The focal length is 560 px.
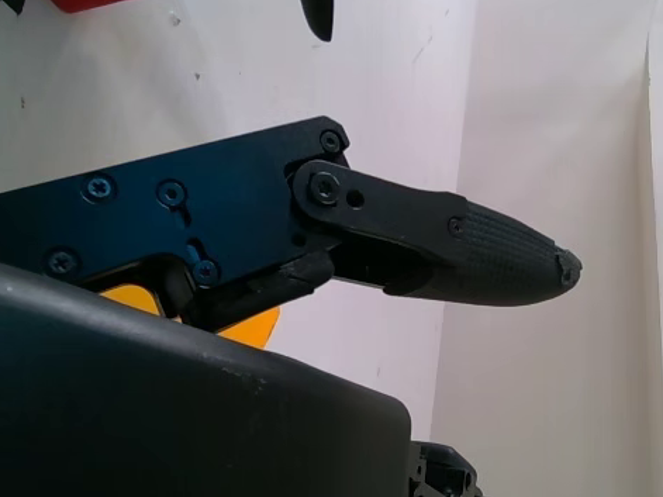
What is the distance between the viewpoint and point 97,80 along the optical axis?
21.5 centimetres

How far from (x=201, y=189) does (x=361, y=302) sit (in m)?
0.362

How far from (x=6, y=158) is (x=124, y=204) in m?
0.128

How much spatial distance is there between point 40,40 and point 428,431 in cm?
54.4

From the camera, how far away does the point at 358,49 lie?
44.0 centimetres

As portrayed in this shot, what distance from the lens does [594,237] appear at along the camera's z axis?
67.3 centimetres

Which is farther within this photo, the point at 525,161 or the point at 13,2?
the point at 525,161

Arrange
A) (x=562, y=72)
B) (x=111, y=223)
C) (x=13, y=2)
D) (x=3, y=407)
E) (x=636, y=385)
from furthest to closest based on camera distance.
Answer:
(x=562, y=72), (x=636, y=385), (x=13, y=2), (x=111, y=223), (x=3, y=407)

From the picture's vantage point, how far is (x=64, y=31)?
20.2 centimetres

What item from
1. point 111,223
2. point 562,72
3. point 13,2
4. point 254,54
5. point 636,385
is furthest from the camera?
point 562,72

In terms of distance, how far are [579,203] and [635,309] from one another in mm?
156

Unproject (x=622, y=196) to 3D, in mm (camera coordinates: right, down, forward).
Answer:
(371, -67, 683)

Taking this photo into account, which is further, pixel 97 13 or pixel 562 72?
pixel 562 72

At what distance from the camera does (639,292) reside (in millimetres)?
625

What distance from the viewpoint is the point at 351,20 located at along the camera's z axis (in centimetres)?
42.9

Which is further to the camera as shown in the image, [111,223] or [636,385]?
[636,385]

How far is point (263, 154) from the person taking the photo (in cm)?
9.2

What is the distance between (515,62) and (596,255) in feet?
1.061

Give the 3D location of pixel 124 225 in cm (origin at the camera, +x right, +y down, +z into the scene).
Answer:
(-2.9, -0.3, 7.9)

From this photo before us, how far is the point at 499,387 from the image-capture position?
0.628m

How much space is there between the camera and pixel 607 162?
71.0 centimetres

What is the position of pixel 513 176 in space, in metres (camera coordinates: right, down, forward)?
(0.248, -0.098, 0.745)
